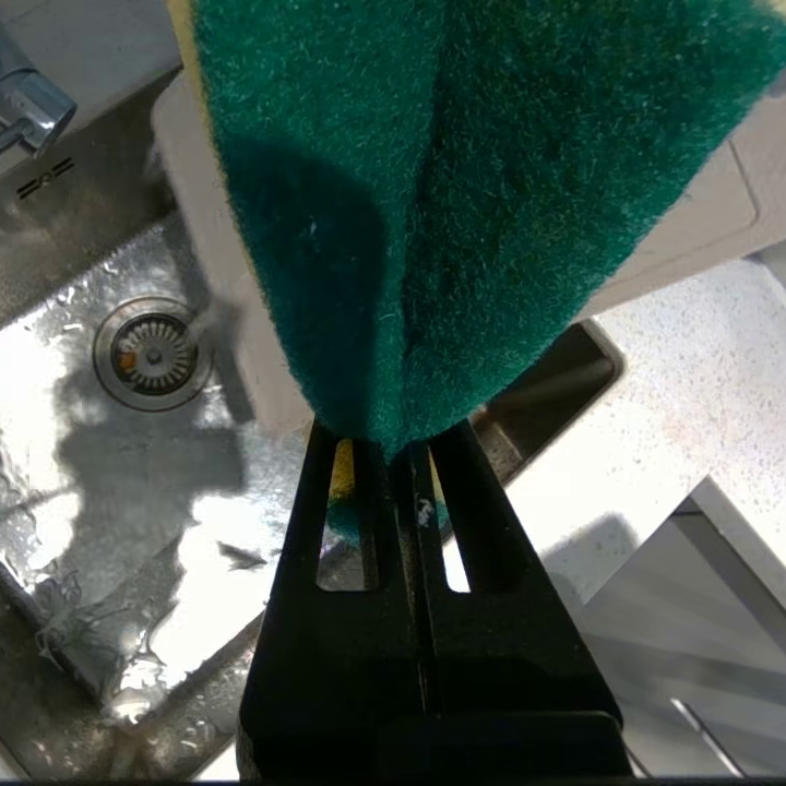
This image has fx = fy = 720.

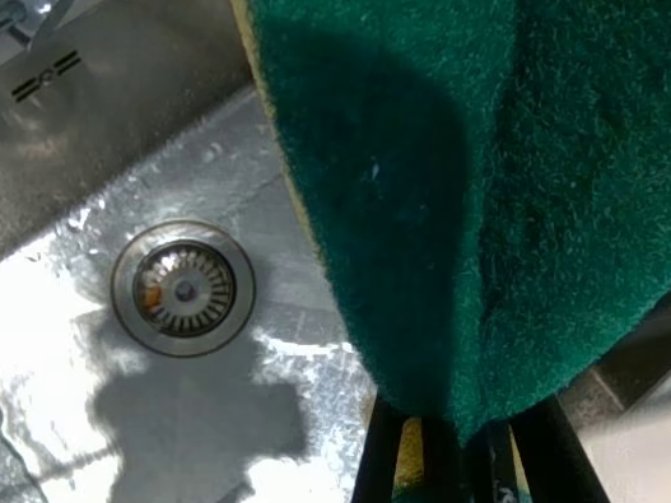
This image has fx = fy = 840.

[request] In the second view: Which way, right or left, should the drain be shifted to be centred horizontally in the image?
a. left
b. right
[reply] b.
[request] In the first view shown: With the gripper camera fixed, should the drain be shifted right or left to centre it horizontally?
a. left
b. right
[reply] b.
